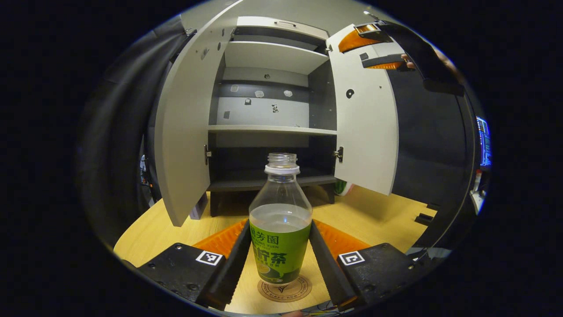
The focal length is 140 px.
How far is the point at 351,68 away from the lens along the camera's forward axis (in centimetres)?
35.4

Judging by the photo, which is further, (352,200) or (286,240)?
(352,200)

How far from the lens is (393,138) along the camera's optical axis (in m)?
0.271

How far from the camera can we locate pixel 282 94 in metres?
0.673

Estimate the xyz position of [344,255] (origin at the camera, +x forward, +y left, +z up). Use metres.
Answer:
(0.065, -0.041, -0.069)

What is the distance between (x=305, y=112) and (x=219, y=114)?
1.495 ft

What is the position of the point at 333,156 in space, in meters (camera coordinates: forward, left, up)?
(0.520, -0.205, 0.020)

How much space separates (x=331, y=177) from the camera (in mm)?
517

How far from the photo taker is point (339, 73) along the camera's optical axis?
416mm

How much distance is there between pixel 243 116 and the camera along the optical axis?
0.637m

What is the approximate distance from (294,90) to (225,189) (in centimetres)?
65.9

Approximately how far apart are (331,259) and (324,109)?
2.092 feet

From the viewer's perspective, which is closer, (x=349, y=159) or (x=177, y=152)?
(x=177, y=152)

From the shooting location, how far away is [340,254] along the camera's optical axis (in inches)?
2.61

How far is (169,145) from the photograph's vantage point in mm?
164

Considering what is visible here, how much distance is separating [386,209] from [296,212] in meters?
0.548

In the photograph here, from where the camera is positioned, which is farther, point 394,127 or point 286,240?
point 394,127
